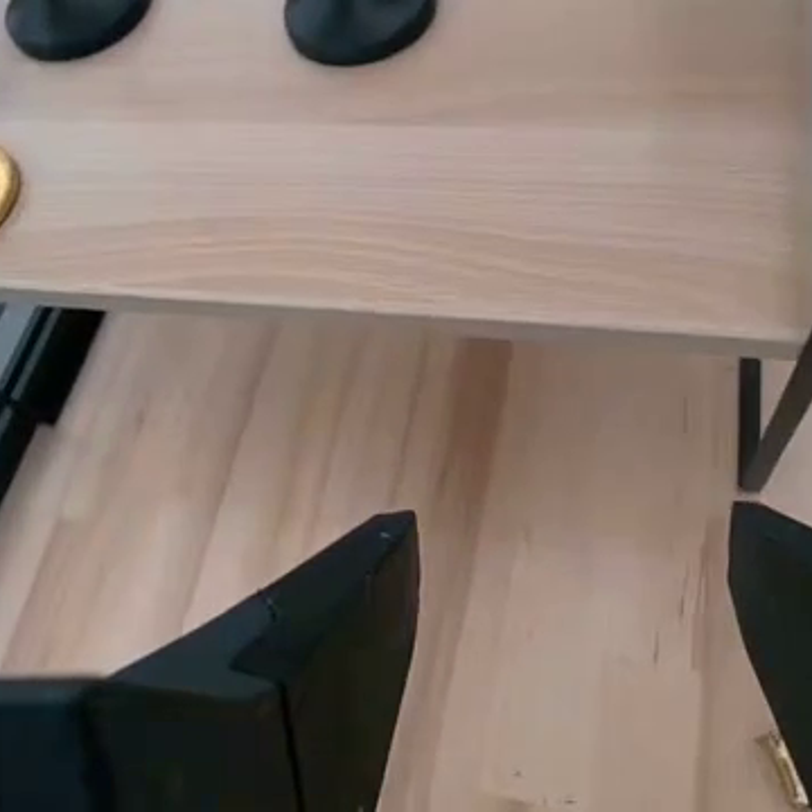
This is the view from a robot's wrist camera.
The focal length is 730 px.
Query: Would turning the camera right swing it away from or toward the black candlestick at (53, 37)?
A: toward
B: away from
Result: B
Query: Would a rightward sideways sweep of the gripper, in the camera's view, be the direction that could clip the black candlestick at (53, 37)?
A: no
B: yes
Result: A
